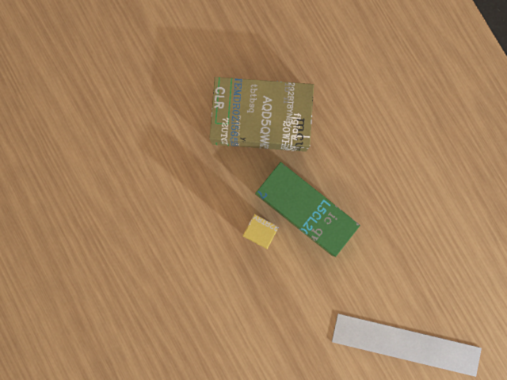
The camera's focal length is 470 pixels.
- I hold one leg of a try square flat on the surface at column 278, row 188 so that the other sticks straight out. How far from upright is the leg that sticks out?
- 0 deg
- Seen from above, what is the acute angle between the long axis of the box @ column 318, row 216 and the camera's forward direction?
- 53 deg
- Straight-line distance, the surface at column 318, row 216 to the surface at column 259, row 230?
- 64 millimeters
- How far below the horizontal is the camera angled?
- 85 deg
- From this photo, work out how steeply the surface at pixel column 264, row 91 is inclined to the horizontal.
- 0 deg
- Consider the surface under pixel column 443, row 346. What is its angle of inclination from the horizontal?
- 0 deg
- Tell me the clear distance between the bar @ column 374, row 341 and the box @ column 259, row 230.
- 95 millimeters
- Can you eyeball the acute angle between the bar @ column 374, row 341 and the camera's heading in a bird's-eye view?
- 78 deg
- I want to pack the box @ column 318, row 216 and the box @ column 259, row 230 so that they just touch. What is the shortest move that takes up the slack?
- 12 millimeters
